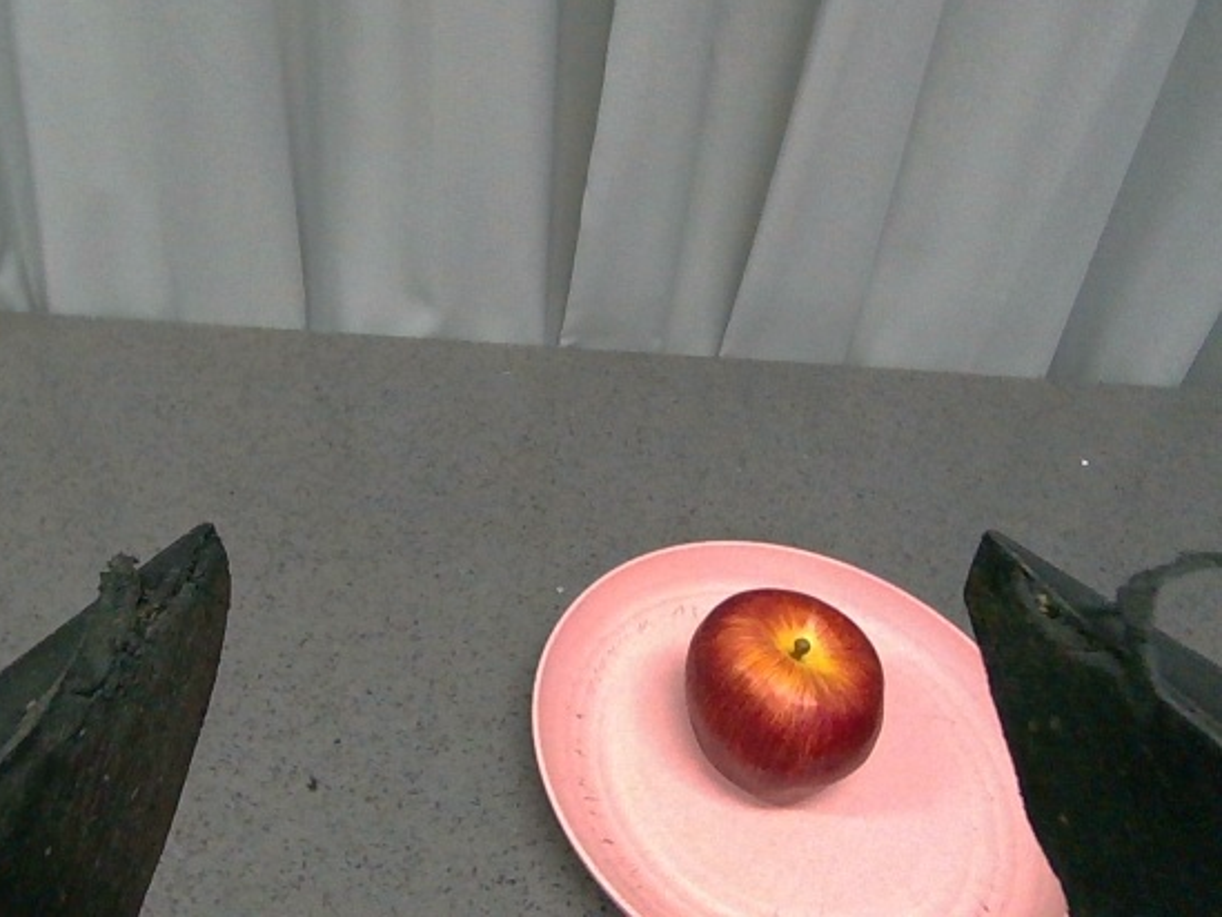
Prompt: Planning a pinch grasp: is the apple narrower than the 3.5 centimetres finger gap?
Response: No

